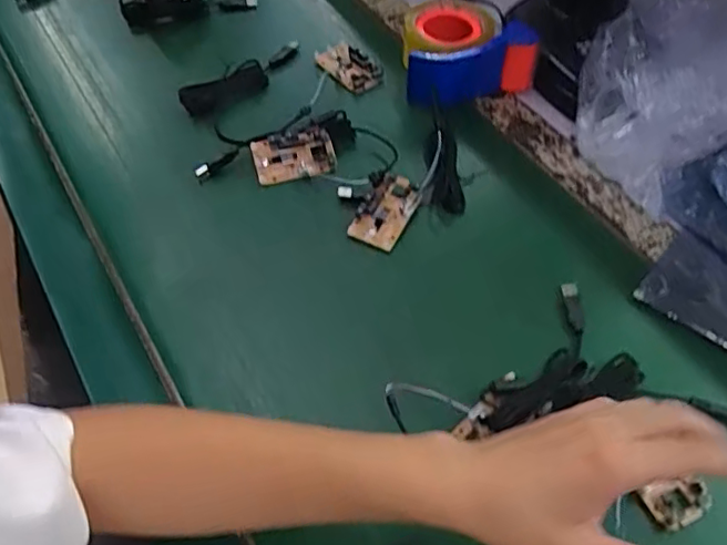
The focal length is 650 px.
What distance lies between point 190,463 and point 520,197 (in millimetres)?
417

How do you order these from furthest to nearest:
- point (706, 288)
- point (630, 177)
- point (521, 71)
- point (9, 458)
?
point (521, 71)
point (630, 177)
point (706, 288)
point (9, 458)

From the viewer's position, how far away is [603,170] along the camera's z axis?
0.65 metres

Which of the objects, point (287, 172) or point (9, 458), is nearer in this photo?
point (9, 458)

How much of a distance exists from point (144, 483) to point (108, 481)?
1.9 cm

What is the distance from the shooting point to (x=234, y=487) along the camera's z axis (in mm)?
363

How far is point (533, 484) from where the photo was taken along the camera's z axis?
33.1cm

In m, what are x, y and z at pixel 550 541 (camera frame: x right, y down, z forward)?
(0.097, 0.140, 0.330)

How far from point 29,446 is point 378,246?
338 millimetres

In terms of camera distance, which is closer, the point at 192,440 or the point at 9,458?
the point at 9,458

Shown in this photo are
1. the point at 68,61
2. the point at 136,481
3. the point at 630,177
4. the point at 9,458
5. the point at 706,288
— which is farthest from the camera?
the point at 68,61

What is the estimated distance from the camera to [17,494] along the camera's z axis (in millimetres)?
310

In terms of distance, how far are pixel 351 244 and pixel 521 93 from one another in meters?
0.29

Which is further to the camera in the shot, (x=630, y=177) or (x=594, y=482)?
(x=630, y=177)

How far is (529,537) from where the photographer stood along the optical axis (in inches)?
13.02

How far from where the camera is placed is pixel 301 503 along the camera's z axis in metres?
0.36

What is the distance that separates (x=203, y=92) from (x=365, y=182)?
230mm

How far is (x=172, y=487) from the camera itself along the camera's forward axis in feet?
1.19

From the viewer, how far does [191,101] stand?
2.299ft

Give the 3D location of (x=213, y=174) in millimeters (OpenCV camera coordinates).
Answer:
(-151, -99, 657)

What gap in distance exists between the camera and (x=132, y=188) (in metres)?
0.64

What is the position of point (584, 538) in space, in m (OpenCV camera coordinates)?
(0.115, 0.139, 0.330)

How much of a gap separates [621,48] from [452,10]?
209 millimetres
